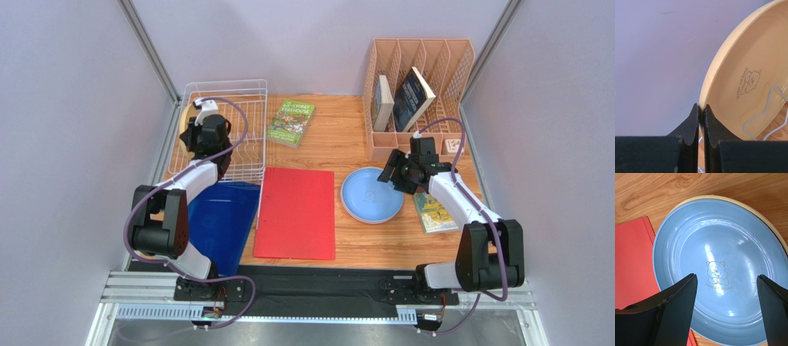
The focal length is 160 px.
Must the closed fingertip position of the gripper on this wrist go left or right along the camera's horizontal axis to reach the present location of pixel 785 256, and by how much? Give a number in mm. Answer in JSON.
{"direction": "right", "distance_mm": 56}

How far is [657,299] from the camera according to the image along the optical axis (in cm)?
9.2

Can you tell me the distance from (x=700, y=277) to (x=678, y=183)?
137 mm

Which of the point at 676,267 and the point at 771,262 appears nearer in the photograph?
the point at 771,262

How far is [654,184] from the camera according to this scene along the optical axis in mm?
246

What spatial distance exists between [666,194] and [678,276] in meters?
0.12

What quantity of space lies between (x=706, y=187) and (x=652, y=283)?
220 mm

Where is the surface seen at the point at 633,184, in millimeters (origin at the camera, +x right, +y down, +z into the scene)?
(-108, -121, 268)

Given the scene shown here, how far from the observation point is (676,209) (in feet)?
0.62

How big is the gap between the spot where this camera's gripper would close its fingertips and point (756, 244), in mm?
55

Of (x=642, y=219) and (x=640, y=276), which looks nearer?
(x=642, y=219)

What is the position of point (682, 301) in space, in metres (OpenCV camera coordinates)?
(-0.012, 0.029, 0.111)

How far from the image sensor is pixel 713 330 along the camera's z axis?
0.788 feet

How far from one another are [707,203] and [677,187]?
8.3cm

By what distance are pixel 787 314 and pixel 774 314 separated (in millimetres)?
22

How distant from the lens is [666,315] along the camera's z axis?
84 millimetres

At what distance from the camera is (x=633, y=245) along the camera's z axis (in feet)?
1.05

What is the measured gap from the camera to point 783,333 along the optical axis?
0.07m

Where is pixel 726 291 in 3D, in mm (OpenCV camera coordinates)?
(36, 46, 216)

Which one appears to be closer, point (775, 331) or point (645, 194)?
point (775, 331)

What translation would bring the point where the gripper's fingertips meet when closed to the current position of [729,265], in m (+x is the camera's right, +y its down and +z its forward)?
(0.014, -0.008, 0.053)

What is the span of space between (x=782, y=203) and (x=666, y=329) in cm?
16.7

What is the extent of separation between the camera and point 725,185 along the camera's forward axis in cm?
19.0

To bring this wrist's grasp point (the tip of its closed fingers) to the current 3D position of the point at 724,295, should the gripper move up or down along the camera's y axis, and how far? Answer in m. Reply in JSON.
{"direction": "down", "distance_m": 0.035}

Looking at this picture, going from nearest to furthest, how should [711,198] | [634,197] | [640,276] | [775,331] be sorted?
[775,331]
[711,198]
[634,197]
[640,276]

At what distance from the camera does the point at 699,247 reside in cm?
21.6

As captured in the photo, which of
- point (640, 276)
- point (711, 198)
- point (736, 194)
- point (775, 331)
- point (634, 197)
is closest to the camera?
point (775, 331)
